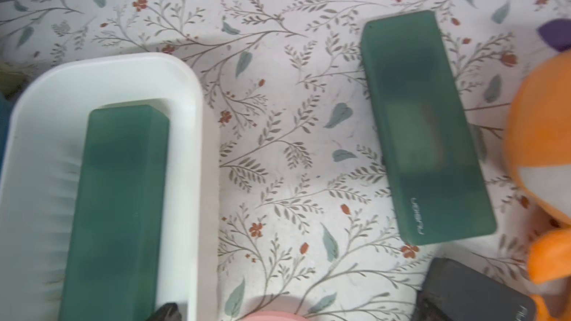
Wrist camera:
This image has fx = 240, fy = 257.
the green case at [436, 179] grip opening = 0.074 m
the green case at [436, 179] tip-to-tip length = 0.197 m
